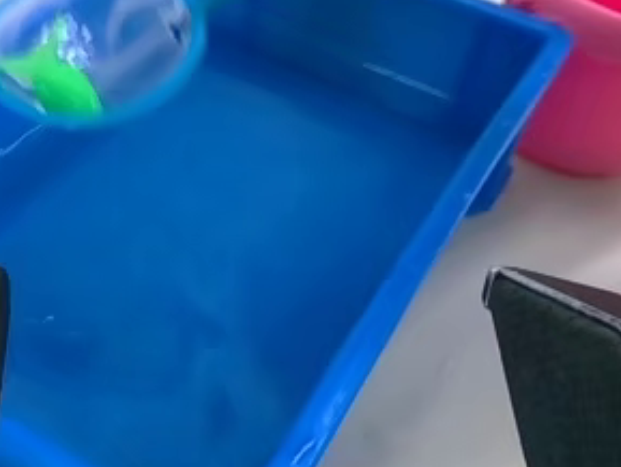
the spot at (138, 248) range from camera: 12 inches
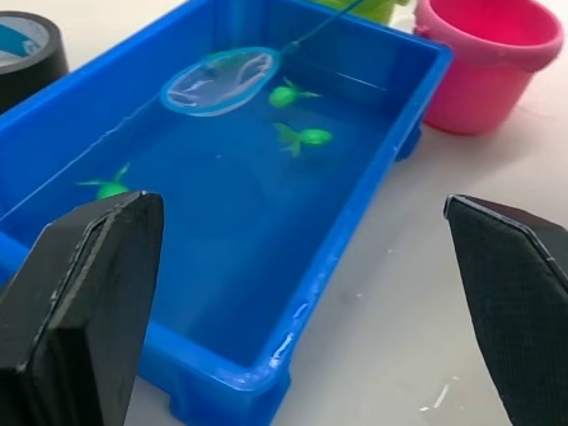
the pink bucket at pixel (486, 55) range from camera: 12 inches
